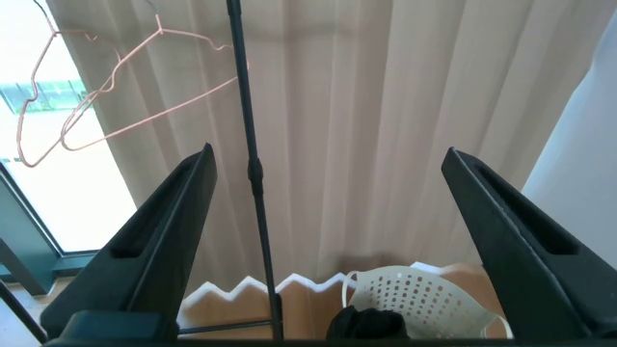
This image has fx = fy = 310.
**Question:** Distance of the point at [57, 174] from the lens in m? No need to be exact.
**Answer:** 1.2m

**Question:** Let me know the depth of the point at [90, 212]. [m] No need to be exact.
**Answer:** 1.3m

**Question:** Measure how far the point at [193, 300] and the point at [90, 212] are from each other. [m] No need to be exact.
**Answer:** 0.6m

